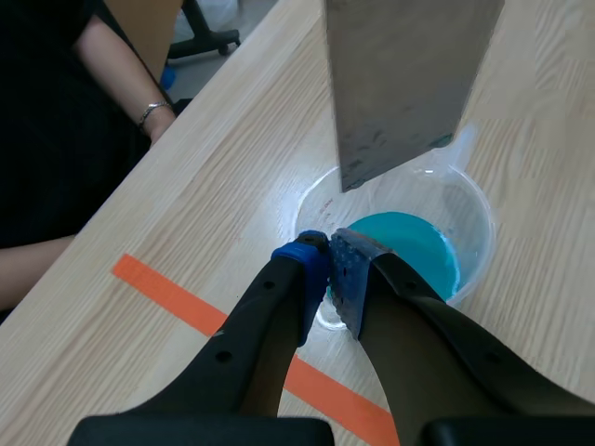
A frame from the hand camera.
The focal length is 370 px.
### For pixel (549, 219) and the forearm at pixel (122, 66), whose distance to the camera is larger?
The forearm at pixel (122, 66)

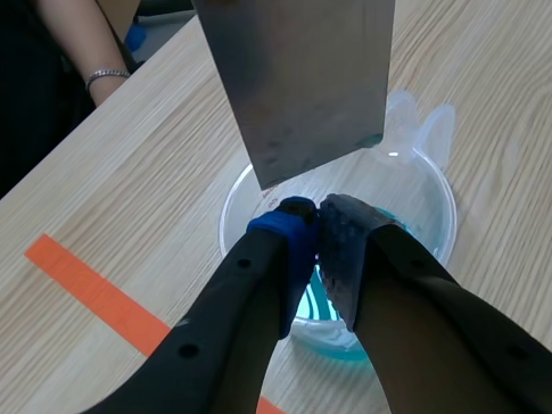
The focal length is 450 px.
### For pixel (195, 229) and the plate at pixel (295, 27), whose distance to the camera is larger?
Pixel (195, 229)

